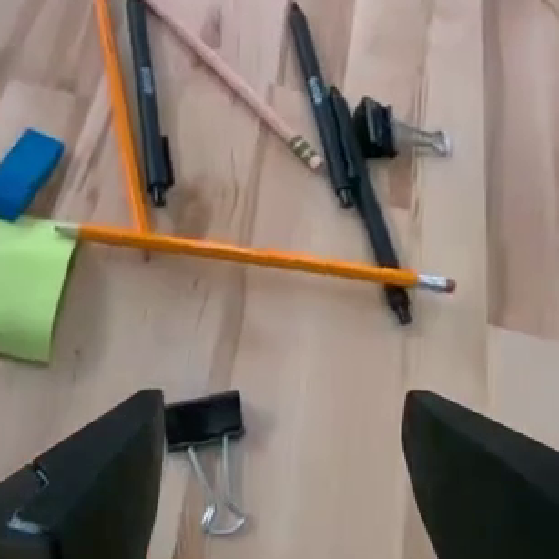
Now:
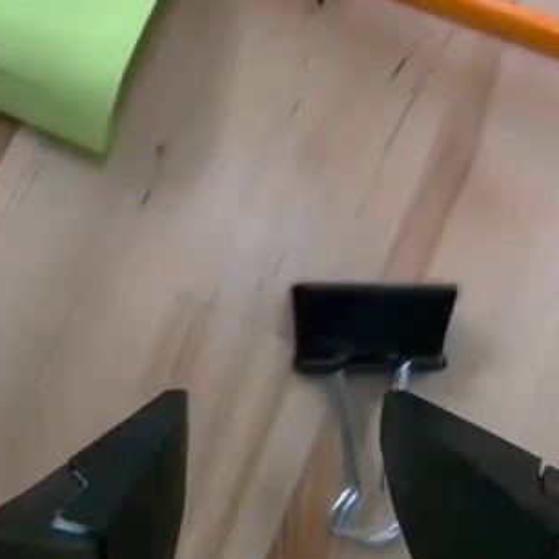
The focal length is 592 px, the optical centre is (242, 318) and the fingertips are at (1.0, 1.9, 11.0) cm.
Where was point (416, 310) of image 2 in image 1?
[224, 407]
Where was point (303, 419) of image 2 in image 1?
[178, 476]
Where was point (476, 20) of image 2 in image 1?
[226, 256]
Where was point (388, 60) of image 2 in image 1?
[189, 281]
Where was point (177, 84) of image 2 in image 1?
[80, 315]
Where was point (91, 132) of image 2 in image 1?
[41, 350]
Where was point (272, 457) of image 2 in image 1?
[163, 501]
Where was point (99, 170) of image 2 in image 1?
[46, 369]
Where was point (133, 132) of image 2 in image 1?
[62, 346]
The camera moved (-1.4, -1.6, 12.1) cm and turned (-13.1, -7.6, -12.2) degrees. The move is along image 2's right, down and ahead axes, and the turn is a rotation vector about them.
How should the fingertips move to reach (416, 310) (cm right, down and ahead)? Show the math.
Match in image 1: (224, 407)
Lens distortion: small
Without the rotation = (224, 407) rotated by (13.1, 7.6, 12.2) degrees = (298, 274)
Disparity in x = 298 − 416 = -118 px
Pixels from centre = 298 − 242 = 56 px
Depth = (focal length × move right − pixels from centre × move ahead) ÷ disparity = (592 × (-1.4) − 56 × 12.1) ÷ (-118) = (-828.8 − 677.6) ÷ (-118) = -1506.4 ÷ (-118) = 12.8 cm
Right of the camera = (x − centre x) × depth ÷ focal length = (416 − 242) × 12.8 ÷ 592 = 3.8 cm
Down from the camera = (y − centre y) × depth ÷ focal length = (310 − 318) × 12.8 ÷ 592 = -0.2 cm
Offset = (right, down, depth) − fingertips = (3.8, -0.2, 12.8) − (1.0, 1.9, 11.0) = (2.8, -2.1, 1.8) cm
Would the fingertips close on that exact spot? no
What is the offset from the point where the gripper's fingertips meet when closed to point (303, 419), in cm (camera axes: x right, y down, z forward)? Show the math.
Match in image 1: (178, 476)
Lens distortion: small
Without the rotation = (178, 476) rotated by (13.1, 7.6, 12.2) degrees = (241, 329)
Disparity in y = 329 − 419 = -90 px
Pixels from centre = 329 − 318 = 11 px
Depth = (focal length × move down − pixels from centre × move ahead) ÷ disparity = (592 × (-1.6) − 11 × 12.1) ÷ (-90) = (-947.2 − 133.1) ÷ (-90) = -1080.3 ÷ (-90) = 12.0 cm
Right of the camera = (x − centre x) × depth ÷ focal length = (303 − 242) × 12.0 ÷ 592 = 1.2 cm
Down from the camera = (y − centre y) × depth ÷ focal length = (419 − 318) × 12.0 ÷ 592 = 2.0 cm
Offset = (right, down, depth) − fingertips = (1.2, 2.0, 12.0) − (1.0, 1.9, 11.0) = (0.2, 0.1, 1.0) cm
Would the fingertips close on that exact spot? maybe
